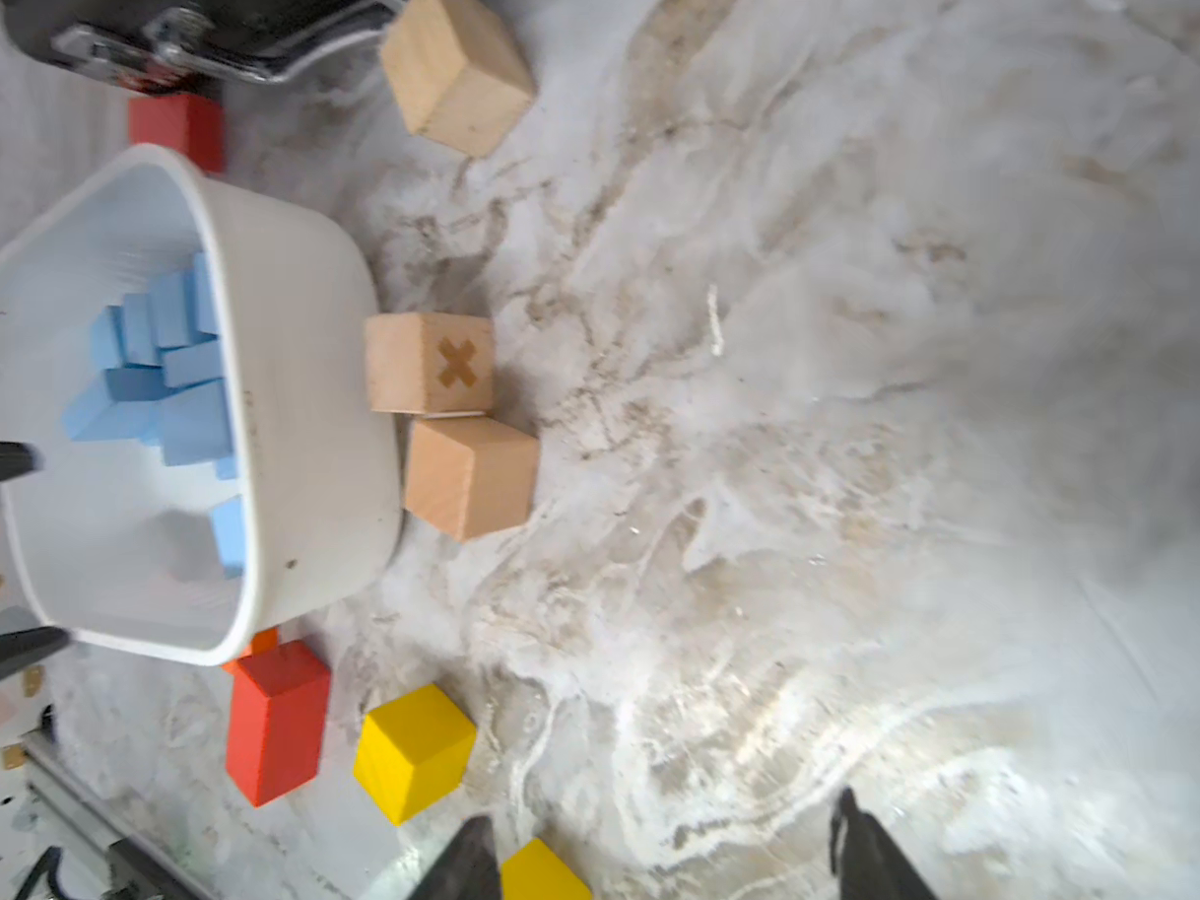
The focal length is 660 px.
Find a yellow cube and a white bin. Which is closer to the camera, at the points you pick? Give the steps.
Yellow cube: at (419, 733), depth ≈ 24.5 cm
White bin: at (109, 532), depth ≈ 36.3 cm
Depths: 24.5 < 36.3
Closer to the camera: yellow cube
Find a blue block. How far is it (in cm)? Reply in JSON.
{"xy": [195, 425], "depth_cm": 28.3}
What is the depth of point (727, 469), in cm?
18.7
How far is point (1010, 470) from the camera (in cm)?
14.9
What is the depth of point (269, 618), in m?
0.22
